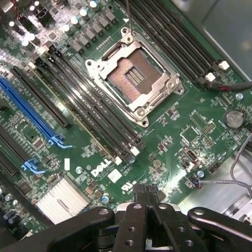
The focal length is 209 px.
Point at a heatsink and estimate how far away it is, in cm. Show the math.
Pixel: (62, 198)
Edges: (47, 217), (76, 190)
Apparent size = sqrt((76 - 47)^2 + (217 - 190)^2) = 40 px
Actual size: about 4.5 cm
Distance = focal length * actual size / apparent size = 209 * 4.5 / 40 = 23.5 cm
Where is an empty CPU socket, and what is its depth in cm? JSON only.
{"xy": [133, 78], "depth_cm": 24.0}
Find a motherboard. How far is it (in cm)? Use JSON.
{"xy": [176, 122], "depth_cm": 24.3}
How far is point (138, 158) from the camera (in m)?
0.242
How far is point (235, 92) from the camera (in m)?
0.244
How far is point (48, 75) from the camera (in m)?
0.240
